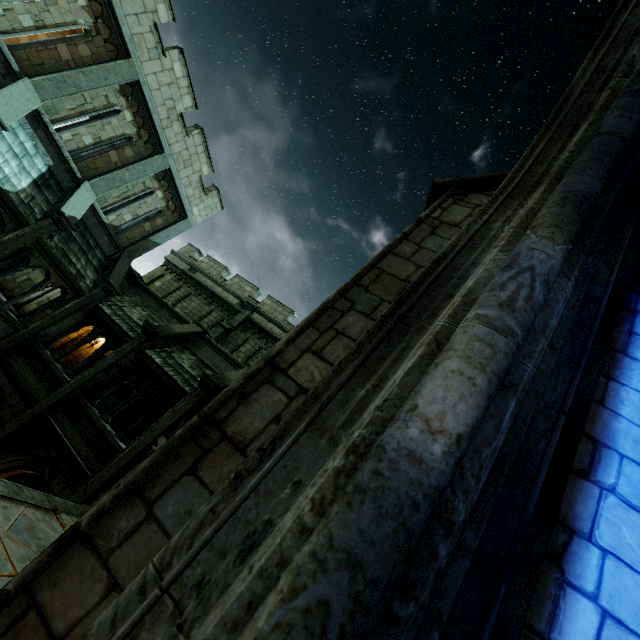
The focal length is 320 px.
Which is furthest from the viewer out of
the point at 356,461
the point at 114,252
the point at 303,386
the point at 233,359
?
the point at 114,252

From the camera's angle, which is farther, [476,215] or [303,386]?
[303,386]

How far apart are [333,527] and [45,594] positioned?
7.61 ft

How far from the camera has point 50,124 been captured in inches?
417

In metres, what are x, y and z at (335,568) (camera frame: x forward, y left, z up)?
(0.55, -0.03, -0.43)

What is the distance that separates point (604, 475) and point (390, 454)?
252 centimetres

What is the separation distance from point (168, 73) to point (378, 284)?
14.4 metres

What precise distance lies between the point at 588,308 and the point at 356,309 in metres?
2.11

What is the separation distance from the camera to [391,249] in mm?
3764

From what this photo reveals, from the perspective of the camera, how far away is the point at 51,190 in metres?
11.2

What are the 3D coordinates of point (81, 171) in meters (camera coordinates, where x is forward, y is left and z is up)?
(12.02, 8.96, 5.58)

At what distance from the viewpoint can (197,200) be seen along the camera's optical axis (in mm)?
16203

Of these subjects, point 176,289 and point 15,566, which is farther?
point 176,289

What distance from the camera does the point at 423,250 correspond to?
12.5ft

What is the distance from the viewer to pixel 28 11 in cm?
918

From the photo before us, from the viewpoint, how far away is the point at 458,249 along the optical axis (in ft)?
4.57

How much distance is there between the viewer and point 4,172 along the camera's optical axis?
375 inches

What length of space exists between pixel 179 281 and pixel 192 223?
554 cm

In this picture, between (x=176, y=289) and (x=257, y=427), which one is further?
(x=176, y=289)

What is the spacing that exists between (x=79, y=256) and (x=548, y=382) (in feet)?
51.0

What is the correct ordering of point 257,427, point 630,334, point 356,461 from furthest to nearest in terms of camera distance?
1. point 630,334
2. point 257,427
3. point 356,461

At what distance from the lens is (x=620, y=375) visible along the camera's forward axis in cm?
274

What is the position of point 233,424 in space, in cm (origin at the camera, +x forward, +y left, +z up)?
(246, 66, -80)
